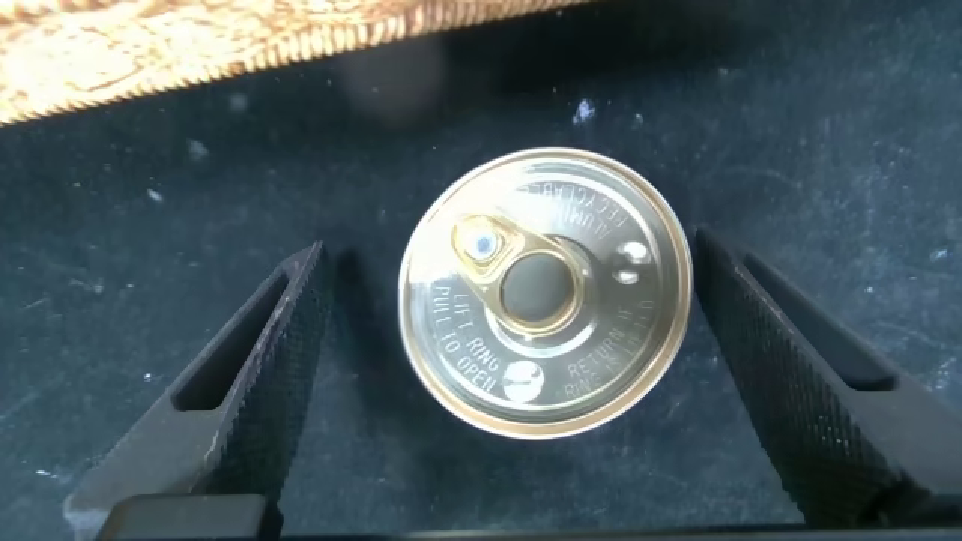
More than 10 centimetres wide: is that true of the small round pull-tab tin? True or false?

false

